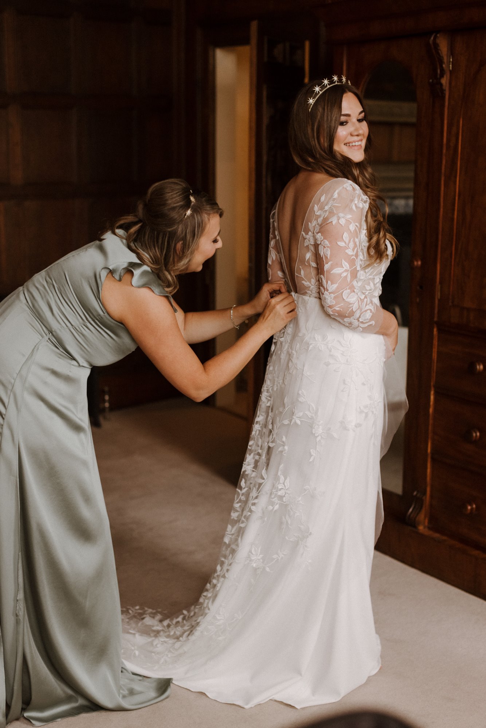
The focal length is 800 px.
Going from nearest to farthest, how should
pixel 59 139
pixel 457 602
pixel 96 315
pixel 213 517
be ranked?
pixel 96 315 → pixel 457 602 → pixel 213 517 → pixel 59 139

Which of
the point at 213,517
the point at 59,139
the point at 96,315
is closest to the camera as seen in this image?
the point at 96,315

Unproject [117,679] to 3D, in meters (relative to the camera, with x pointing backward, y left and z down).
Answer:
(-2.28, 0.35, 0.90)

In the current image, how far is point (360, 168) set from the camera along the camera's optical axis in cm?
228

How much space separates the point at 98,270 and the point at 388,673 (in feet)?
4.91

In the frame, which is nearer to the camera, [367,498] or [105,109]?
[367,498]

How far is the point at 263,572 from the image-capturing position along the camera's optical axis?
2.38 meters

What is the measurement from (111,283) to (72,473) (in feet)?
1.70

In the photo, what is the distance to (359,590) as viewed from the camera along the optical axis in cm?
236

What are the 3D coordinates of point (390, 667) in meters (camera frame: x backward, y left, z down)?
(-2.50, -0.46, 0.94)

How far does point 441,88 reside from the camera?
2760mm

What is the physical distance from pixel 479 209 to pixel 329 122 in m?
0.80

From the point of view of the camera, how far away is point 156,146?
521cm

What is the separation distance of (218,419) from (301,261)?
2980 mm

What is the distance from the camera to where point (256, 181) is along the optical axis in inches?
149

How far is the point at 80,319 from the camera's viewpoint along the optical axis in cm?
210

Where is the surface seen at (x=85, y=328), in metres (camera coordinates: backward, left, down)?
(-2.10, 0.41, -0.09)

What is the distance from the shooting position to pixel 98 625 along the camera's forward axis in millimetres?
2217

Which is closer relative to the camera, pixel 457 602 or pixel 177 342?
pixel 177 342

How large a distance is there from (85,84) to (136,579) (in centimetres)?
311

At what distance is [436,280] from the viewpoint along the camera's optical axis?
9.57 feet

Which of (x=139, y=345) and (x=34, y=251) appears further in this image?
(x=34, y=251)

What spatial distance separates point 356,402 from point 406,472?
0.96 m
